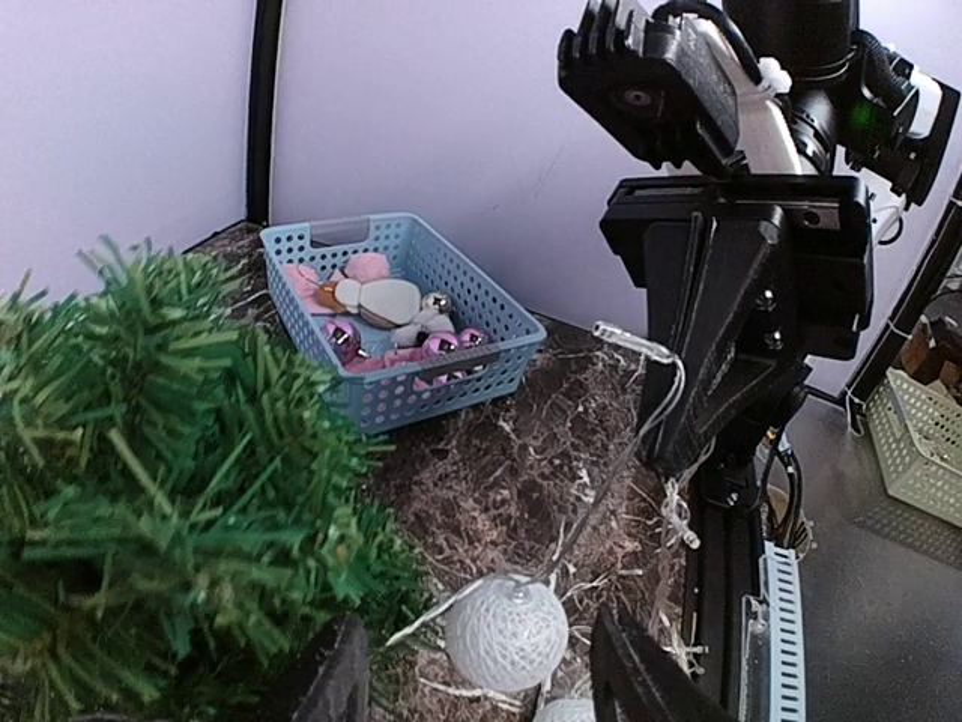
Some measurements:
> Would a robot that picked up the foliage and carried it to the blue basket at x=388, y=399 need to move it farther from the camera or closer to the camera?
farther
> Does a forward move of 70 millimetres take the gripper's fingertips past the white glittery ball ornament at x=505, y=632?
Yes
> So in this shot, is the foliage right or left of the white glittery ball ornament?
left
> Looking at the photo, should the gripper move up or down to increase its distance from the foliage?
down
> Right or left — which way should the gripper go to line up with the blue basket at x=388, y=399?
left
> To head to the blue basket at x=388, y=399, should the white glittery ball ornament move down or up in the image?
up
